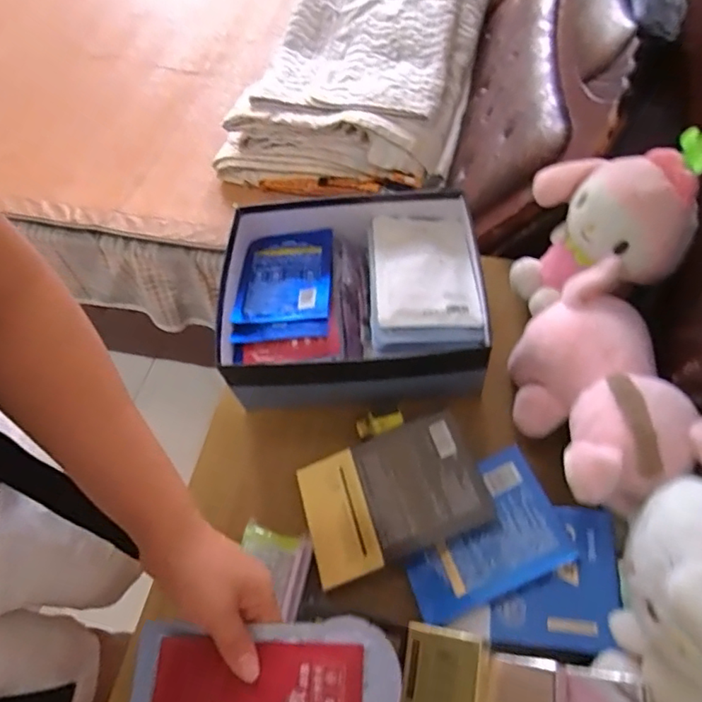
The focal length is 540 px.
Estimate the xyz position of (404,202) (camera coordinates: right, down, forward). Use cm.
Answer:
(6.9, -19.0, 68.3)

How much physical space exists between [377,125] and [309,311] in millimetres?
429

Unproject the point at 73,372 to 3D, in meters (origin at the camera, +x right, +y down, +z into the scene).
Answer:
(-0.180, 0.013, 0.365)

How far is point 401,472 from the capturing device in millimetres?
562

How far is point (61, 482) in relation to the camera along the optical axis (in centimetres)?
44.6

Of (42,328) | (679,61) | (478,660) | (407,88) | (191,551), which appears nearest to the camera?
(42,328)

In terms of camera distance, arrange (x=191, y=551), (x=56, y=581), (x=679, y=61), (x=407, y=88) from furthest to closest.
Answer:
(x=407, y=88) > (x=679, y=61) > (x=56, y=581) > (x=191, y=551)

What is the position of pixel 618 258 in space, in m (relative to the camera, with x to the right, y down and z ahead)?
(0.275, -0.095, 0.542)

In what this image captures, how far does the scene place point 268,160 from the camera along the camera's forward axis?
98.1 cm

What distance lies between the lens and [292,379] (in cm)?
58.8

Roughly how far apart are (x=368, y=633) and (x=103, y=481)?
8.42 inches

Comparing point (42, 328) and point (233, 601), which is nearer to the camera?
point (42, 328)

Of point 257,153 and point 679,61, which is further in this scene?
point 257,153

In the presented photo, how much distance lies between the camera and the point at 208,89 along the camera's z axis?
1.19 meters

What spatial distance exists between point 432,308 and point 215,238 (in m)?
0.50

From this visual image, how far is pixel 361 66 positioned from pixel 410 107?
0.15 m

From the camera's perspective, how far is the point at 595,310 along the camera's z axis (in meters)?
0.54

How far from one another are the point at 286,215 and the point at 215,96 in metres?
0.66

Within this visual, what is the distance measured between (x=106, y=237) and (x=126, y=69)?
57.7 cm

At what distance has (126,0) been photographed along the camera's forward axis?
140.4 cm

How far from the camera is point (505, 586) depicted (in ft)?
1.63

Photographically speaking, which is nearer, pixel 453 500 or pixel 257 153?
pixel 453 500

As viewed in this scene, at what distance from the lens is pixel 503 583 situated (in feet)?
1.63
